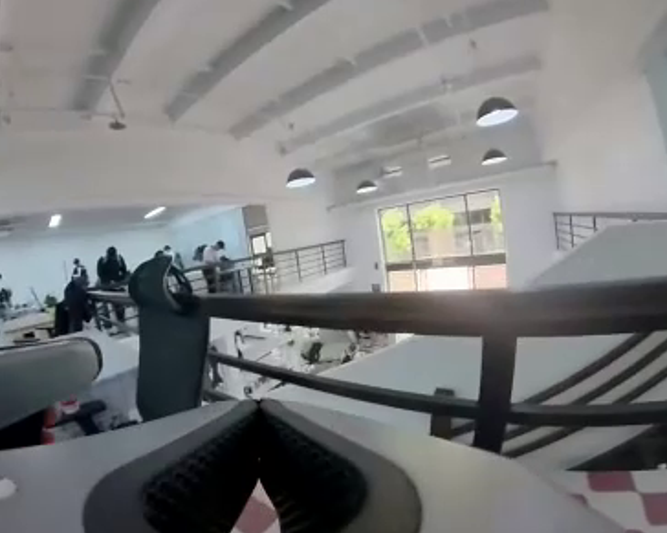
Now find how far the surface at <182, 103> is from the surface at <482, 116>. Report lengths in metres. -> about 4.14m
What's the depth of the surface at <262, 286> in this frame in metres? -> about 5.64m
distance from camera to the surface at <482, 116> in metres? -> about 3.02m
